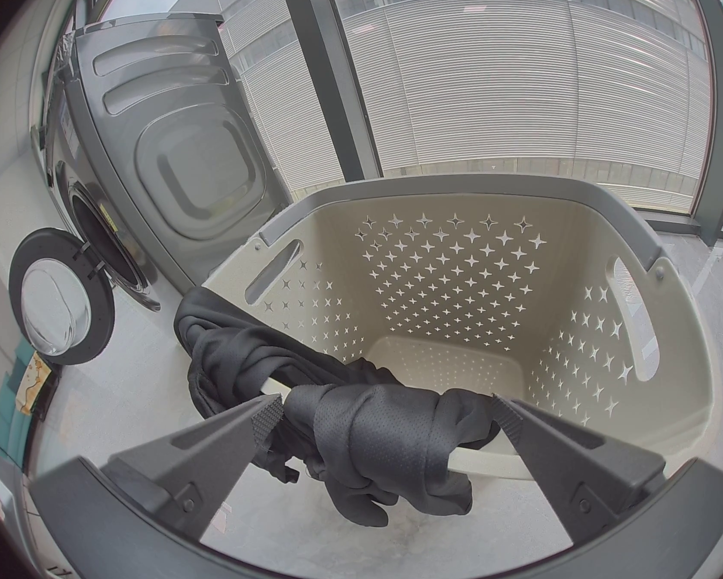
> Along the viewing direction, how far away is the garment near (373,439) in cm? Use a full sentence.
The garment near (373,439) has a depth from the camera of 9.5 centimeters.
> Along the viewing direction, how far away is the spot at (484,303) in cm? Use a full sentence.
The spot at (484,303) has a depth from the camera of 32.0 centimeters.
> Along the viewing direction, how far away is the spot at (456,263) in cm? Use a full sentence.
The spot at (456,263) has a depth from the camera of 29.6 centimeters.
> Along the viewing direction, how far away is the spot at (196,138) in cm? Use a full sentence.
The spot at (196,138) has a depth from the camera of 32.9 centimeters.
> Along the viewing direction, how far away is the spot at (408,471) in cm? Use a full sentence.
The spot at (408,471) has a depth from the camera of 8.4 centimeters.
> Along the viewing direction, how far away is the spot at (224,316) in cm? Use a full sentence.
The spot at (224,316) has a depth from the camera of 18.8 centimeters.
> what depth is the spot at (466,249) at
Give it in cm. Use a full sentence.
Looking through the camera, the spot at (466,249) is about 27.4 centimeters away.
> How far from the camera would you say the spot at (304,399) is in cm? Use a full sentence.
The z-distance from the camera to the spot at (304,399) is 12.6 centimeters.
